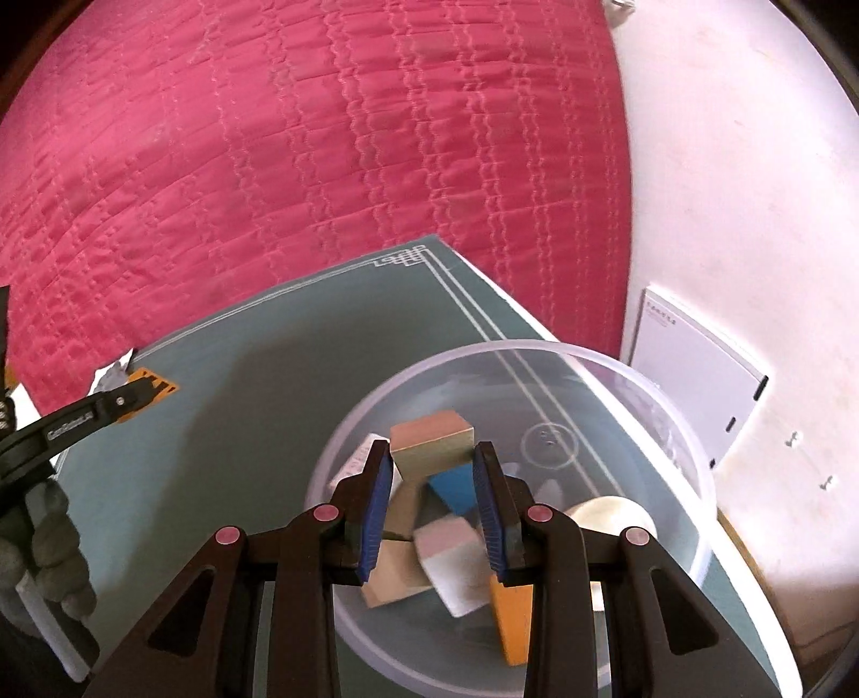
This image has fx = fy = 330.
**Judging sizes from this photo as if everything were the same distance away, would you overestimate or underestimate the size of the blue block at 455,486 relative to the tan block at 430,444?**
Underestimate

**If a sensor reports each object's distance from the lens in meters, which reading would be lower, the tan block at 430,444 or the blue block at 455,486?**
The tan block

